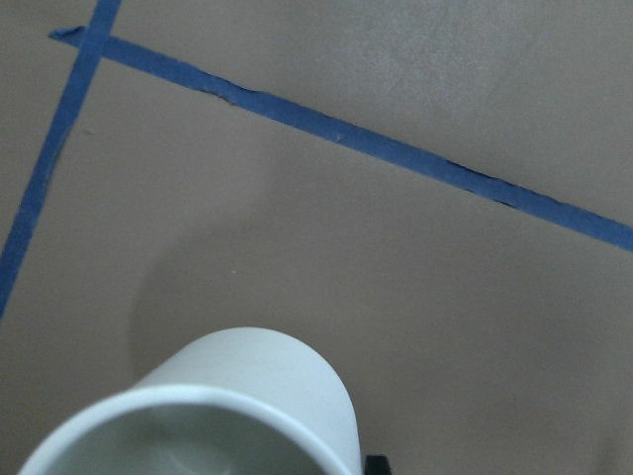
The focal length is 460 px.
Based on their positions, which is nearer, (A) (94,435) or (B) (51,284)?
(A) (94,435)

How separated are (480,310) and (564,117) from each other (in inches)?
3.56

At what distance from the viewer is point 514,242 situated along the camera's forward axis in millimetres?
197

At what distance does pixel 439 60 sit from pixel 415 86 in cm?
1.5

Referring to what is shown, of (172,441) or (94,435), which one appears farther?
(172,441)

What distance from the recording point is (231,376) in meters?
0.141

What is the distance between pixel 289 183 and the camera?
196 millimetres

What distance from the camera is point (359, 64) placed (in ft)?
0.640

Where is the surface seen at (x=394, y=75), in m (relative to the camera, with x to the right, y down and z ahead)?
(0.033, -0.068, 0.195)

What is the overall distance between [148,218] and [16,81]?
3.17 inches

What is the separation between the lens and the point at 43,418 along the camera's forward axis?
0.641ft

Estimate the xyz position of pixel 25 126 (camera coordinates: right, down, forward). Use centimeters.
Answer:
(-12.4, -4.7, 19.3)

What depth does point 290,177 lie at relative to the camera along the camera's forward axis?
196 millimetres

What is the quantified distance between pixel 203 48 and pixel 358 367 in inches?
5.96

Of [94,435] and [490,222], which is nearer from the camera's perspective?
[94,435]

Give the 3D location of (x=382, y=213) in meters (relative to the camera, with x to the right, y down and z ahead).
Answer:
(0.028, -0.010, 0.196)

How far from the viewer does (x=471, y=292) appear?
0.197 m

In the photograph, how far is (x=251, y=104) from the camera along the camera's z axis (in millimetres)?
194

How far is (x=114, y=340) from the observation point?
195mm

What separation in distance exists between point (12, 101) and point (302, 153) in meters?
0.125

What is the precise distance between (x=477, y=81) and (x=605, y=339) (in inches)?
4.91
